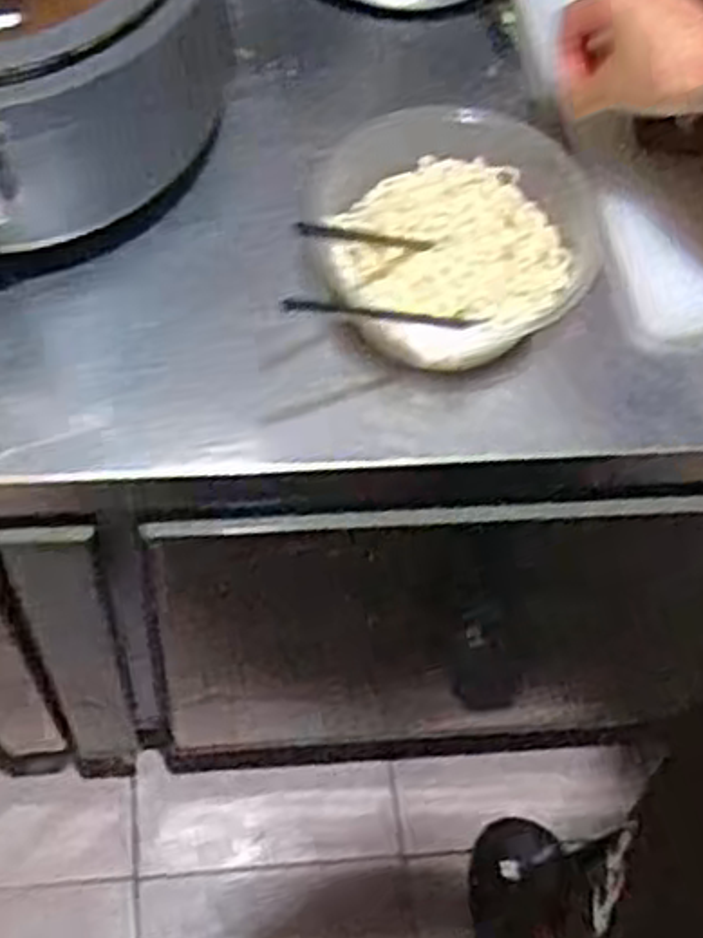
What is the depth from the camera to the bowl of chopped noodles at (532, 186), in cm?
73.5
